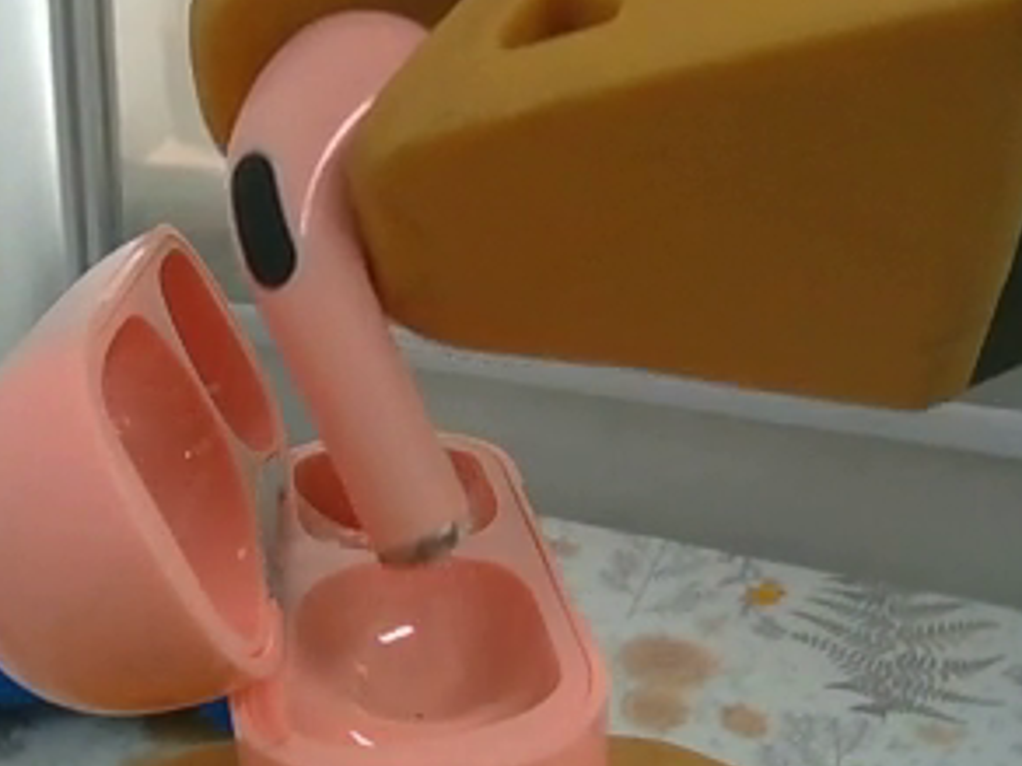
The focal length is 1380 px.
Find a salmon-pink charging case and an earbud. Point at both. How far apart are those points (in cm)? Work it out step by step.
Salmon-pink charging case: pixel (148, 557), depth ≈ 7.2 cm
Earbud: pixel (327, 75), depth ≈ 7.9 cm
Offset in the image plane ≈ 2.8 cm
Depth offset = 7.9 - 7.2 = 0.7 cm
Total distance = √(offset in the image plane² + depth offset²) = √(2.8² + 0.7²) = 2.9 cm
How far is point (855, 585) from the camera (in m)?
0.711
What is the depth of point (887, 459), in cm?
81.7
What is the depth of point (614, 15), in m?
0.071
